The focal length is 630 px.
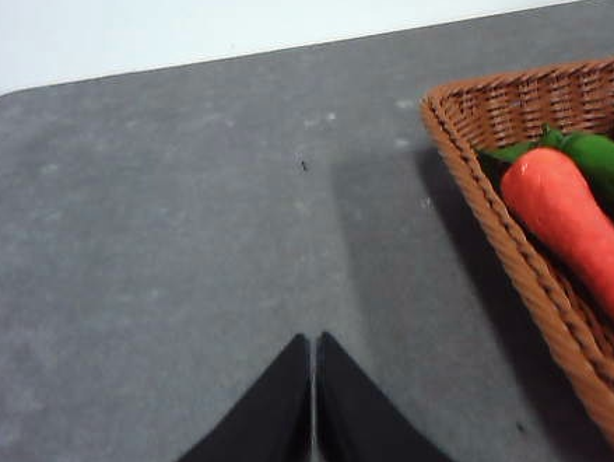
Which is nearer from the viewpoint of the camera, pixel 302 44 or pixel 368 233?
pixel 368 233

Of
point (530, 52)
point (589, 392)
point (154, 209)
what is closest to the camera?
point (589, 392)

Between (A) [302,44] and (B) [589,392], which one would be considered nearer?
(B) [589,392]

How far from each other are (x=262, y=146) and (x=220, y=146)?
0.037 metres

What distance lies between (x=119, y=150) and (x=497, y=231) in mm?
377

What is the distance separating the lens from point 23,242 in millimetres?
447

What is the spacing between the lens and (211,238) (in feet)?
1.377

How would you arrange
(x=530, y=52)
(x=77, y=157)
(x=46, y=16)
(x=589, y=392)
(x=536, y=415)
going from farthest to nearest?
1. (x=46, y=16)
2. (x=530, y=52)
3. (x=77, y=157)
4. (x=536, y=415)
5. (x=589, y=392)

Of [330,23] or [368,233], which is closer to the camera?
[368,233]

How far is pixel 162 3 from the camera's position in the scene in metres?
0.678

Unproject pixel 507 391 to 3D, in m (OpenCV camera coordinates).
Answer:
(0.088, 0.071, 0.285)

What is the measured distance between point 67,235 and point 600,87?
37.6 cm

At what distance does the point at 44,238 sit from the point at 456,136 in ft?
0.953

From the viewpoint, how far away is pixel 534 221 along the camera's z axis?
32.4cm

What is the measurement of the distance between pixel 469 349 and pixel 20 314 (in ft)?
0.846

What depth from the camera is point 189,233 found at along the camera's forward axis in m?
0.428

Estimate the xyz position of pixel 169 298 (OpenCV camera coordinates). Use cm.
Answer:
(-8.0, 3.9, 37.4)

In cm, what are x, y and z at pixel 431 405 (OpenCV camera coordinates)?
(5.5, 7.7, 28.5)

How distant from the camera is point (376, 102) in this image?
1.843 ft

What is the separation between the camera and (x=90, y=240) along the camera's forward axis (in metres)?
0.439

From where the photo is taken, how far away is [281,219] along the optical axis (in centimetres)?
42.8

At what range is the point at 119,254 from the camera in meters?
0.419

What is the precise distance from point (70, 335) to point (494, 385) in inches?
8.93
